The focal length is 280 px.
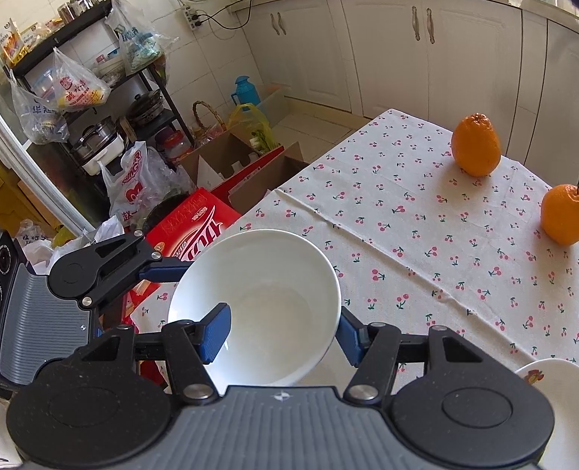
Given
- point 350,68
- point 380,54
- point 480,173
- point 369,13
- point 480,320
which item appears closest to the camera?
point 480,320

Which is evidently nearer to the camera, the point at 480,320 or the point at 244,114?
the point at 480,320

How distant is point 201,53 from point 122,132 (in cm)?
73.1

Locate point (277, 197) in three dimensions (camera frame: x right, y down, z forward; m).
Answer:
(-0.018, -0.058, 0.428)

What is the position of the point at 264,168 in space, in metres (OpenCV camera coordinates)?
(-0.076, -0.201, 0.835)

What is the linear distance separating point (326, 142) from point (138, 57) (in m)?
1.052

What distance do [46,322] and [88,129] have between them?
1.503 metres

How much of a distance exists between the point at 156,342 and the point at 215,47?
6.143ft

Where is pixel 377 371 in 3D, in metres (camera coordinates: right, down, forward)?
(0.023, 0.035, 0.064)

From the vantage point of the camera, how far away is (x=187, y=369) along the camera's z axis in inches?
2.45

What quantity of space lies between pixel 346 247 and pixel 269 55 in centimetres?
165.6

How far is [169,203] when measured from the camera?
104.0 centimetres

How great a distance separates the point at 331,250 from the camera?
0.344 meters

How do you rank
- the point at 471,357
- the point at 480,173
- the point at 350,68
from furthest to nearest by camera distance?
1. the point at 350,68
2. the point at 480,173
3. the point at 471,357

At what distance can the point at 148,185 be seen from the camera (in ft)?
3.610

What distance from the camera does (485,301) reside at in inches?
9.78

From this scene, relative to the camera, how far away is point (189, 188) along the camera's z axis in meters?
1.134

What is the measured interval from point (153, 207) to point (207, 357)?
1.128 metres

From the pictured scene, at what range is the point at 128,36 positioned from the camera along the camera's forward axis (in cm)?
81.8

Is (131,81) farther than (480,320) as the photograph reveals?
Yes

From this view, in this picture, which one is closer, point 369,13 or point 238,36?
point 369,13

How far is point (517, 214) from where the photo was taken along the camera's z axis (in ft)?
0.975

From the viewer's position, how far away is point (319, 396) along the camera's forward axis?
0.053 metres
